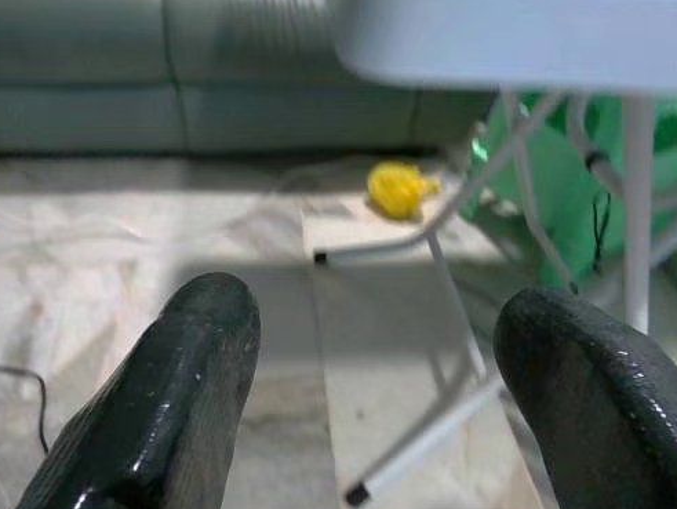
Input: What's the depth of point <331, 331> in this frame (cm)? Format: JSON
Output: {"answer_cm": 102.1}
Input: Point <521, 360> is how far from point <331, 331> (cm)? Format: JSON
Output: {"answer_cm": 93.6}
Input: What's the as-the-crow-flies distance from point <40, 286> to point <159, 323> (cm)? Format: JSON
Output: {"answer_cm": 109.4}
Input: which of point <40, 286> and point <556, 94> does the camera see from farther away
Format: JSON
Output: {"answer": "point <40, 286>"}
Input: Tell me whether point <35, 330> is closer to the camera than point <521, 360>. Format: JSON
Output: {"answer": false}
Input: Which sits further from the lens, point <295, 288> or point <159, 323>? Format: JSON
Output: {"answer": "point <295, 288>"}
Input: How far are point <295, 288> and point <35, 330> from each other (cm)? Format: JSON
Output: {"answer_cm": 45.8}
